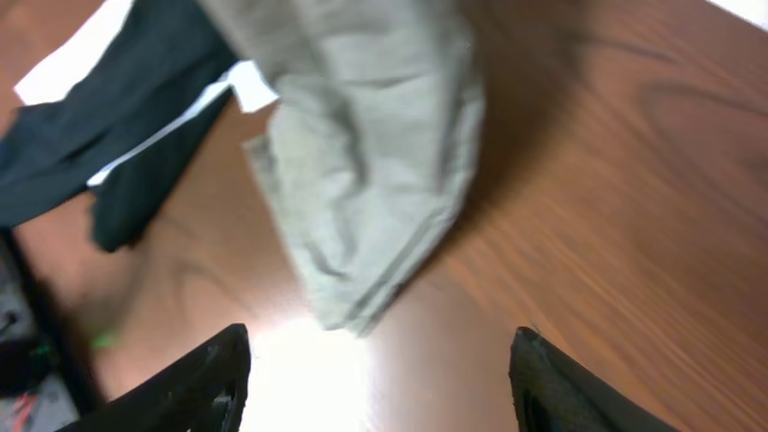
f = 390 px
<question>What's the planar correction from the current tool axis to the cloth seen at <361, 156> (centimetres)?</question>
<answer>left by 1.9 cm, down by 3.1 cm</answer>
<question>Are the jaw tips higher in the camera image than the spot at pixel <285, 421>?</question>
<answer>yes</answer>
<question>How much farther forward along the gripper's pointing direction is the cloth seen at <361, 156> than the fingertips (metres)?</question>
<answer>0.281 m</answer>
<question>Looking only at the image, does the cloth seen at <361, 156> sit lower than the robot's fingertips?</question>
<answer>no</answer>
